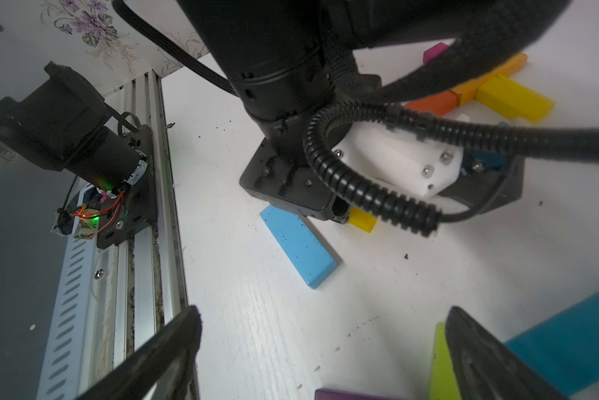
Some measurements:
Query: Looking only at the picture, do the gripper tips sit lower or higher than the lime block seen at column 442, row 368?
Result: higher
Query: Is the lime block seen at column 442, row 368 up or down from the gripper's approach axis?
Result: down
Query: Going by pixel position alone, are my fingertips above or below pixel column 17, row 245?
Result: below
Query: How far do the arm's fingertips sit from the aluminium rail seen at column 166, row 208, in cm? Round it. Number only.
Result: 28
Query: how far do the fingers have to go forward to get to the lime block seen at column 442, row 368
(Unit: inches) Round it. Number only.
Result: 1
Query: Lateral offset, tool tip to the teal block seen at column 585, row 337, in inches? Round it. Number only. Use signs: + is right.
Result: 6
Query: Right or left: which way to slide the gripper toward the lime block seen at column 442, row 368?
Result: right
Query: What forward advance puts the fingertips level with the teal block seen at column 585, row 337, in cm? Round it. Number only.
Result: 3
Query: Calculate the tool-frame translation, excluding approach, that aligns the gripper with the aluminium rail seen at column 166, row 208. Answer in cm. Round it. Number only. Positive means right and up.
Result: (-19, -8)
